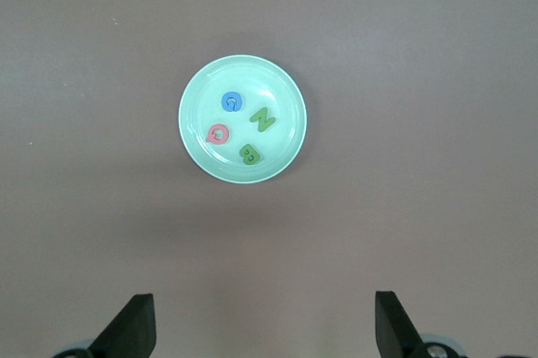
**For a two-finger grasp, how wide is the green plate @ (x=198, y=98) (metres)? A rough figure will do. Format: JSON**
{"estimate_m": 0.20}

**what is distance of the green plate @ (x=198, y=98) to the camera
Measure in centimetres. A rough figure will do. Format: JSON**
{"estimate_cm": 59}

